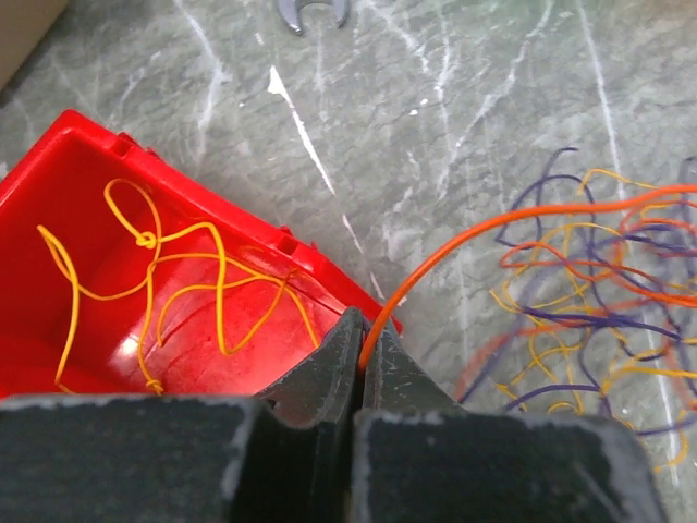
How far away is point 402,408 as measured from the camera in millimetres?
74

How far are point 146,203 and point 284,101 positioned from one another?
105 millimetres

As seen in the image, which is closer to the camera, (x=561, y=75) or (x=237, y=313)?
(x=237, y=313)

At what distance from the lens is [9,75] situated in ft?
1.024

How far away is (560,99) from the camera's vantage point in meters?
0.294

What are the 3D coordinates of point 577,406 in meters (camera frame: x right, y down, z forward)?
(0.124, 0.079, 0.243)

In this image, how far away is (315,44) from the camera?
0.318 meters

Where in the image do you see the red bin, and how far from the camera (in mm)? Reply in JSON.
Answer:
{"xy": [7, 320], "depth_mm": 239}

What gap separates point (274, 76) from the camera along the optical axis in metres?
0.313

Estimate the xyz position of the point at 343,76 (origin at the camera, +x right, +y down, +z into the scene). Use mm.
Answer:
(-3, -121, 309)

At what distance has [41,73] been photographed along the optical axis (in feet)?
1.067

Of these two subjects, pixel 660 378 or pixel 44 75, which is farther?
pixel 44 75

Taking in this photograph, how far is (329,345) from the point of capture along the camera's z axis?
110mm

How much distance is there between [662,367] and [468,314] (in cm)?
11.1

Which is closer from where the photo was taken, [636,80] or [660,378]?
[660,378]

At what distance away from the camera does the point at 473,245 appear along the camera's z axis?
10.71 inches

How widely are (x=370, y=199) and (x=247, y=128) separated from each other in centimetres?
9.2

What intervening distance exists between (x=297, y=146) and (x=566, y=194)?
16.8 cm
